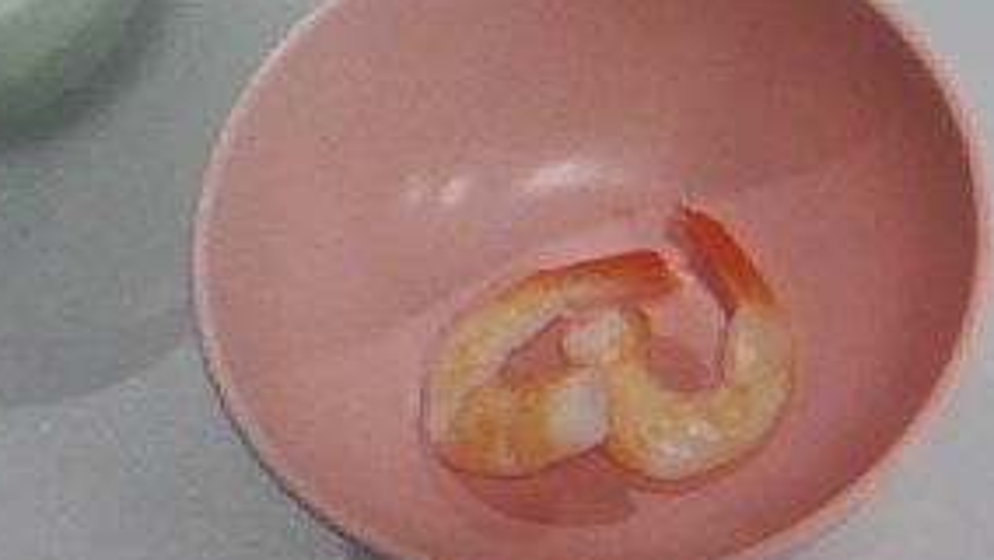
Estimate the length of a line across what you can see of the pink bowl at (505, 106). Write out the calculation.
Actual size ≈ 13.3 cm
Edges: (194, 255), (985, 255)
Size in the image = 985 - 194 = 791 px
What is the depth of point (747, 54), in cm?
33.3
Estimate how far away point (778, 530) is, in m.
0.299
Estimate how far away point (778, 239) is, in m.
0.339
